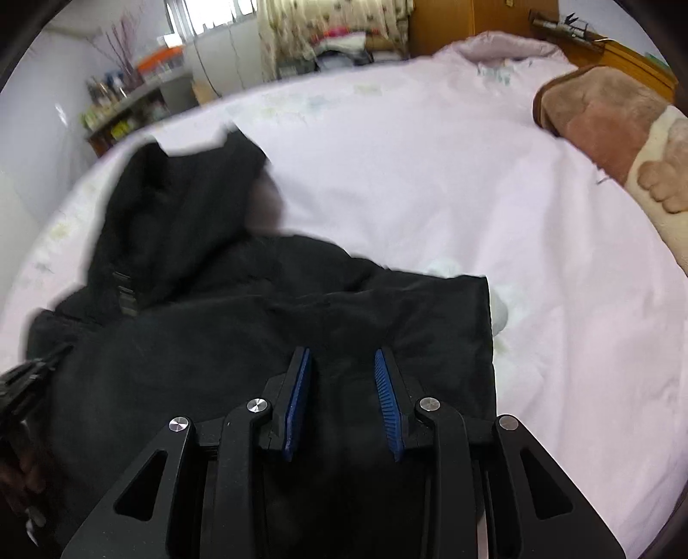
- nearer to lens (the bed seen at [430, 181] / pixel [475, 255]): Pixel [475, 255]
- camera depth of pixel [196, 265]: 17.4 centimetres
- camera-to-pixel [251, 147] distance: 21.3 centimetres
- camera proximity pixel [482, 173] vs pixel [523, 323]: Pixel [523, 323]
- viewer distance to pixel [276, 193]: 26.9 centimetres
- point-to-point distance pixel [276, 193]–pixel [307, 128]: 18.8 centimetres
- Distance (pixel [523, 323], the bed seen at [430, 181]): 16.9 centimetres
